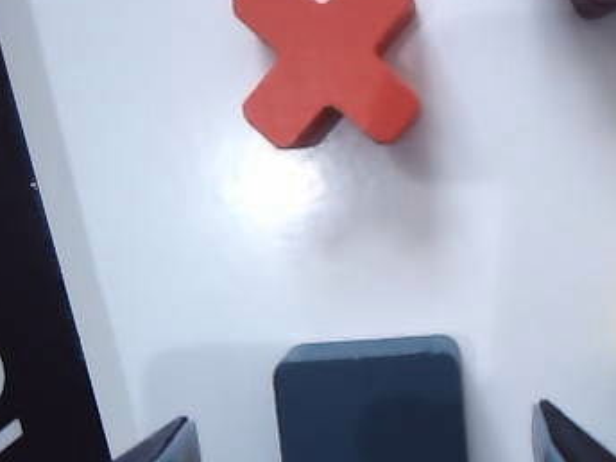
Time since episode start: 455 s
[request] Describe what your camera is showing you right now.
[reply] A red piece and a dark blue block sit on a shiny white surface, with the tips of the gripper at the bottom and something black along the left edge.
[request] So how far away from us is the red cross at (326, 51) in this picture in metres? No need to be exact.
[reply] About 0.13 metres.
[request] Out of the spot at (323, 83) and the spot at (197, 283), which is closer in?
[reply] The spot at (323, 83), I think.
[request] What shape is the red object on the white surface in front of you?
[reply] It is shaped like a cross, or the letter X.
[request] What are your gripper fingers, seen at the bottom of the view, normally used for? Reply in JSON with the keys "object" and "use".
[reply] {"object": "gripper fingers", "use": "grasping and holding objects"}
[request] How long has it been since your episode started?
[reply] It has been 455 seconds since the episode started.
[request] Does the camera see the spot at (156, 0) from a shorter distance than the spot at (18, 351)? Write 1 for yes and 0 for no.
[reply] 1
